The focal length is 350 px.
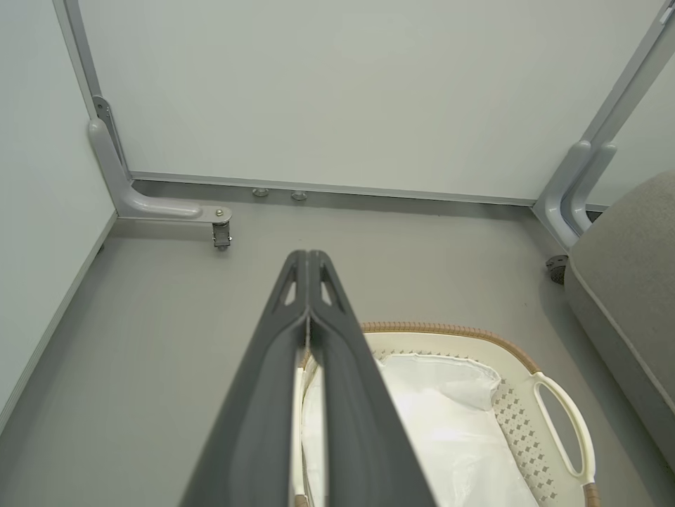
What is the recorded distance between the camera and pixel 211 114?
1.995 ft

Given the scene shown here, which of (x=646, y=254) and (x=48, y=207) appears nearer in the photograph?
(x=48, y=207)

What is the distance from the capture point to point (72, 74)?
1.381ft

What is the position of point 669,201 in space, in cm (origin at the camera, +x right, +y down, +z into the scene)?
(46.2, -7.3, 50.9)

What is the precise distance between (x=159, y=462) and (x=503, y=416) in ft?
1.465

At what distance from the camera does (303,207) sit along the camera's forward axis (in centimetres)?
81.3

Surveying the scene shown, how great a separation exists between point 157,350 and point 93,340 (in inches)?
4.14

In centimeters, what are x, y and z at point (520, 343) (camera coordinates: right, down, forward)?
(32.4, 15.9, 65.1)

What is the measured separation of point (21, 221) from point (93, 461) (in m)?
0.309

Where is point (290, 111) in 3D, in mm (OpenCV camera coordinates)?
(-87, -265, 626)

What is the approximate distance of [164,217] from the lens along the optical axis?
60.7cm

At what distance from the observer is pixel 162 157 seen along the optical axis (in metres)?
0.657

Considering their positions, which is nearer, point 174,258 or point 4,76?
point 4,76

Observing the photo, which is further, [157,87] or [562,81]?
[562,81]

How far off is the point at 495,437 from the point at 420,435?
3.86 inches

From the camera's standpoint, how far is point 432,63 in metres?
0.599

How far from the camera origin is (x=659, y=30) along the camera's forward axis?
609mm

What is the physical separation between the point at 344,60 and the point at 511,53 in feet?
0.943

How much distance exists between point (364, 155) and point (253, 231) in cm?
28.2

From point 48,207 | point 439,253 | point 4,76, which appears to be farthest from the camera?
point 439,253

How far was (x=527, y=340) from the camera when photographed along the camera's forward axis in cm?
65.8

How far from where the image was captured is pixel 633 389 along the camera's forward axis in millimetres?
545

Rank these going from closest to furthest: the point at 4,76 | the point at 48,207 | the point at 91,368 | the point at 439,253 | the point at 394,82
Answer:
1. the point at 4,76
2. the point at 48,207
3. the point at 91,368
4. the point at 394,82
5. the point at 439,253
